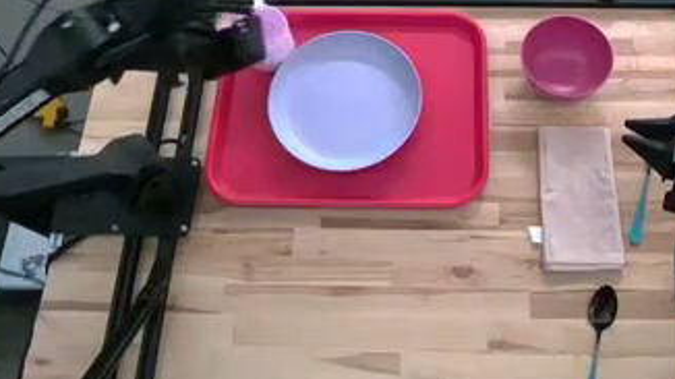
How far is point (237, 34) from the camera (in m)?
0.81
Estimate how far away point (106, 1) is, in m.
0.73
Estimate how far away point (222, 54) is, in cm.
83.7
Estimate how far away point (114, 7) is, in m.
0.72
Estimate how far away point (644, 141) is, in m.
0.87
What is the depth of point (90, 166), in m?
0.86
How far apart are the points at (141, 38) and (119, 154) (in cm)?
25.7
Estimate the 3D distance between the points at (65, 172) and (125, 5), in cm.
25.8
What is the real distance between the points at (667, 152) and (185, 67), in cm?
60.9
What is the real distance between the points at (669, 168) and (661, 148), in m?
0.03
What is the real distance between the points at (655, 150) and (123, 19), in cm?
66.0
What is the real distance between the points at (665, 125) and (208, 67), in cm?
60.3
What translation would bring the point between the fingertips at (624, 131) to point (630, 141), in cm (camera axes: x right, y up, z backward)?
0.3, -1.3, 1.8
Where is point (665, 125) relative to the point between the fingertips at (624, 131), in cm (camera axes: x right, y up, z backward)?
5.2, 0.9, 1.4
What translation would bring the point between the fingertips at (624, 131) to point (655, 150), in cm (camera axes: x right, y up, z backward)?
2.9, -2.3, 4.2
